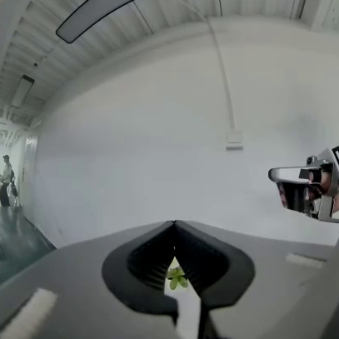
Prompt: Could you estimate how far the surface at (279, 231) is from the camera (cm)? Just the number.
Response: 48.1

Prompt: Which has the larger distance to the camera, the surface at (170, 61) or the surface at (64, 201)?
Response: surface at (64, 201)

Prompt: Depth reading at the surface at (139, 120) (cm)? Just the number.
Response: 84.0

